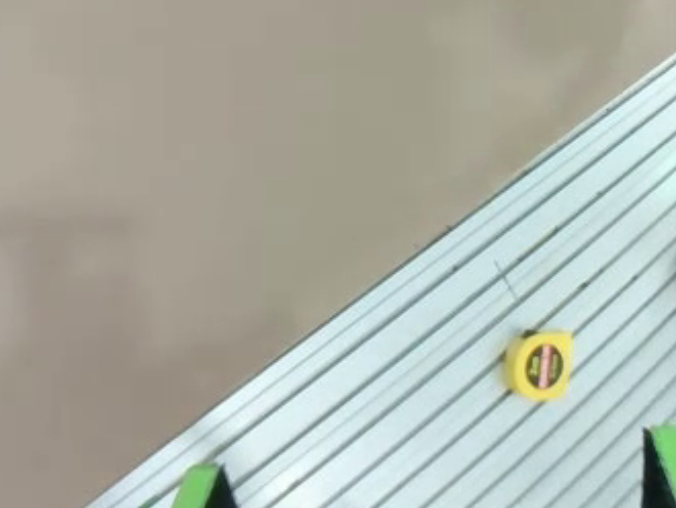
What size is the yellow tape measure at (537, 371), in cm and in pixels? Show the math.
True span ~ 6.0 cm
Opposite edges: (537, 330), (537, 400)
Span in pixels = 400 - 330 = 70 px
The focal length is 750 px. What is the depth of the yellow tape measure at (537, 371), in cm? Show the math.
Distance = focal length * true span / span in pixels = 750 * 6.0 / 70 = 64.3 cm
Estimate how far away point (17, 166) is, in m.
0.34
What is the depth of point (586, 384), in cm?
68.1
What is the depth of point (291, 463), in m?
0.56
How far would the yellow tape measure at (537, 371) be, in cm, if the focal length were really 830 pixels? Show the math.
Distance = focal length * true span / span in pixels = 830 * 6.0 / 70 = 71.1 cm
